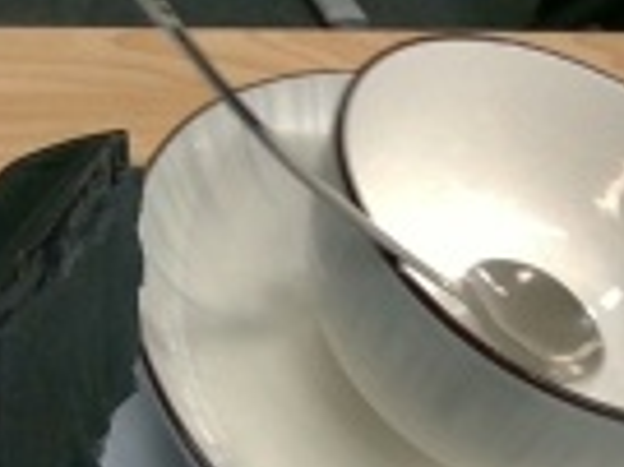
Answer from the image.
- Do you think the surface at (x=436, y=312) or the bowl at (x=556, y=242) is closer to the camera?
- The surface at (x=436, y=312).
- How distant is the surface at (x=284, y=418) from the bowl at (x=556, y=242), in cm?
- 8.2cm.
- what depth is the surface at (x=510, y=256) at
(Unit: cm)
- 24.9cm.
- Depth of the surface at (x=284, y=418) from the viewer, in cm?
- 22.5cm.
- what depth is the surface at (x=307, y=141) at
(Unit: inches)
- 10.6in.
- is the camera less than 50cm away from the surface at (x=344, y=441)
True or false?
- True.
